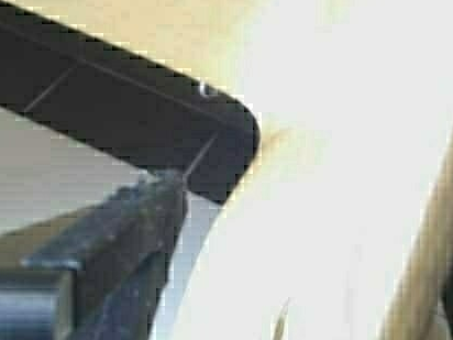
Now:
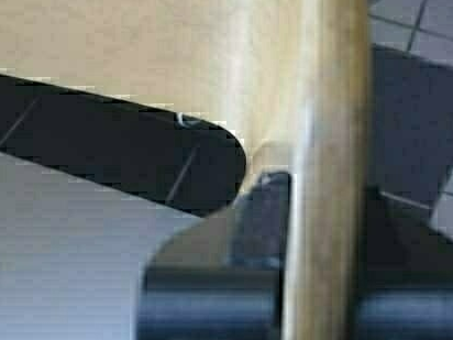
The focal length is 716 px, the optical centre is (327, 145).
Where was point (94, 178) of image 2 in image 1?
[111, 152]
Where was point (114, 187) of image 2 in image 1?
[128, 161]
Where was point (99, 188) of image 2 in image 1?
[116, 161]
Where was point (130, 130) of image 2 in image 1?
[152, 109]
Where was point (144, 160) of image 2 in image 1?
[163, 139]
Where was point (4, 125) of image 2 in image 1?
[31, 94]
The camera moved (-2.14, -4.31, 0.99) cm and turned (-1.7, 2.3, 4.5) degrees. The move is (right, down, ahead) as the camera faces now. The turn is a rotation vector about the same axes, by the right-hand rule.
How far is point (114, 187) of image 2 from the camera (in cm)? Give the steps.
Match in image 1: (128, 161)
Lens distortion: small
Without the rotation = (128, 161) rotated by (1.7, -2.3, -4.5) degrees = (98, 157)
Parallax in y = 157 - 187 = -30 px
Pixels from centre = 157 - 145 = 12 px
Depth = (focal length * move down - pixels from centre * move ahead) / parallax = (716 * (-4.31) - 12 * 0.99) / (-30) = (-3085.96 - 11.88) / (-30) = -3097.84 / (-30) = 103.3 cm
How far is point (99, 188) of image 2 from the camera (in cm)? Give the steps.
Match in image 1: (116, 161)
Lens distortion: small
Without the rotation = (116, 161) rotated by (1.7, -2.3, -4.5) degrees = (86, 158)
Parallax in y = 158 - 188 = -30 px
Pixels from centre = 158 - 145 = 13 px
Depth = (focal length * move down - pixels from centre * move ahead) / parallax = (716 * (-4.31) - 13 * 0.99) / (-30) = (-3085.96 - 12.87) / (-30) = -3098.83 / (-30) = 103.3 cm
